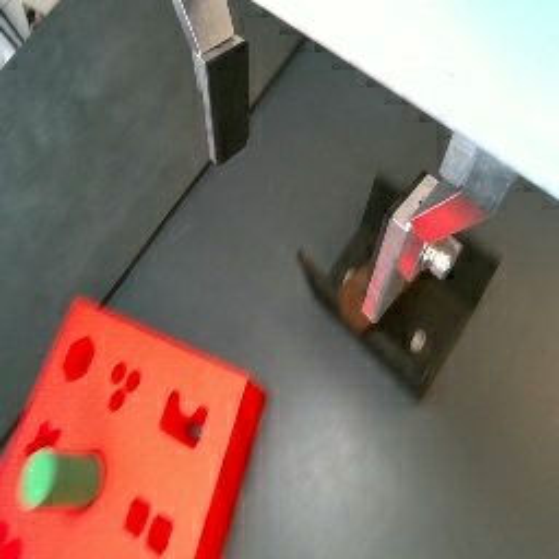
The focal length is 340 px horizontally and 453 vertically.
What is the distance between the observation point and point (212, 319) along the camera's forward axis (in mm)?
378

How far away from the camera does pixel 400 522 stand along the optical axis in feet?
0.869

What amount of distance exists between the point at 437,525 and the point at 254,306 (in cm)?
21.7

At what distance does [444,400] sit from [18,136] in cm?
48.2

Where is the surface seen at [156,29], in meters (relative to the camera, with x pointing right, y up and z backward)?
(-0.140, 0.228, -0.407)

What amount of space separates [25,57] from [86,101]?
66 mm

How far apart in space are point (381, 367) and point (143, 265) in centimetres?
30.2

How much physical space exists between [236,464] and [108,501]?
114 millimetres

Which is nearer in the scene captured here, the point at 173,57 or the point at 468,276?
the point at 468,276

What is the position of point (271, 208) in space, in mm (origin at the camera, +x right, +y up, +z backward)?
(-1, 64, -399)

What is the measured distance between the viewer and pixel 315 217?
0.377m

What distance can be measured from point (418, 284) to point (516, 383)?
0.095 m

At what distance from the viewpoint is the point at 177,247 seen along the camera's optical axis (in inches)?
16.76

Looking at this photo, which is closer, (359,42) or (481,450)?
(359,42)

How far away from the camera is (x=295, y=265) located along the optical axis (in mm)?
366

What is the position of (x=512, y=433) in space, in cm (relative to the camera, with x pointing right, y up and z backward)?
(18.4, -8.7, -26.0)

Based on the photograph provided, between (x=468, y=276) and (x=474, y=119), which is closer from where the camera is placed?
(x=474, y=119)

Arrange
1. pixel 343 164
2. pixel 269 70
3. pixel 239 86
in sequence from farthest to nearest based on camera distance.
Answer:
pixel 269 70, pixel 343 164, pixel 239 86

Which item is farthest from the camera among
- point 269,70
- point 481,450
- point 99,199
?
point 269,70

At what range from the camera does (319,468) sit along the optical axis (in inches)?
11.66

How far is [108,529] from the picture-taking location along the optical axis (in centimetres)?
28.5

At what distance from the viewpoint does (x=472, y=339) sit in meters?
0.289

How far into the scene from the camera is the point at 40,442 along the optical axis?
1.123 ft
